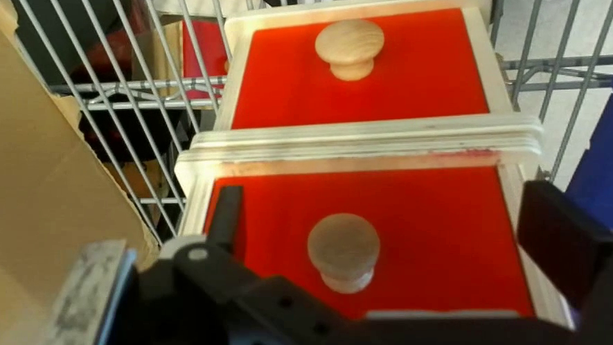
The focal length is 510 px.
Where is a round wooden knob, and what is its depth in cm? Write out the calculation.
Pixel: (350, 39)
Endpoints: (334, 74), (360, 20)
Size in the image = sqrt((360 - 334)**2 + (74 - 20)**2) = 60 px
Physical size ~ 2.9 cm
Depth = focal length * physical size / size in the image = 510 * 2.9 / 60 = 24.6 cm
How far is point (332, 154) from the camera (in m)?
0.208
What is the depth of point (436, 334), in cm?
9.1
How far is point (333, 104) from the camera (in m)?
0.240
